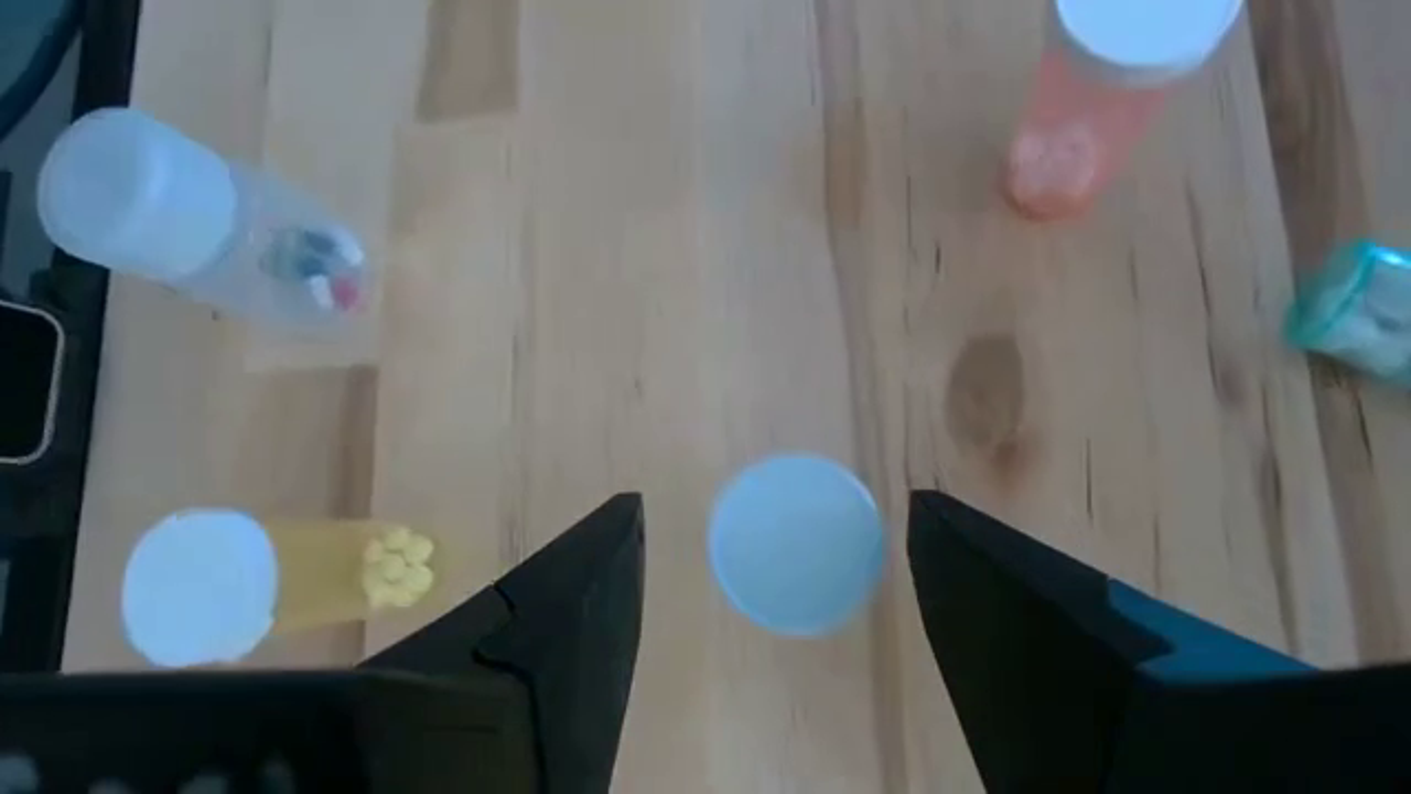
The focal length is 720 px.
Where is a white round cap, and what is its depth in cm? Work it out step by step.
Location: (796, 521)
Opposite edges: (733, 479), (859, 606)
Apparent size = √((859 − 733)² + (606 − 479)²) = 179 px
Real size ≈ 2.6 cm
Distance = focal length × real size / apparent size = 720 × 2.6 / 179 = 10.5 cm
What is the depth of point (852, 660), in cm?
15.7
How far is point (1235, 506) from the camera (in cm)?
14.7
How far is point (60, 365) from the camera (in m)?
0.20
